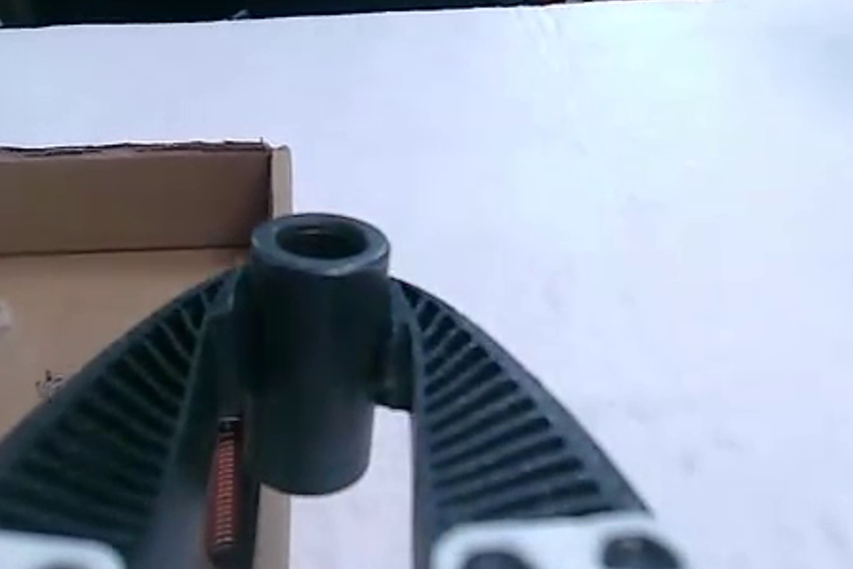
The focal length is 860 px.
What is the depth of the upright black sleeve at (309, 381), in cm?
12.9
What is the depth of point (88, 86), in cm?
42.5
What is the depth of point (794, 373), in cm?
25.5
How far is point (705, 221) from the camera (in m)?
0.312
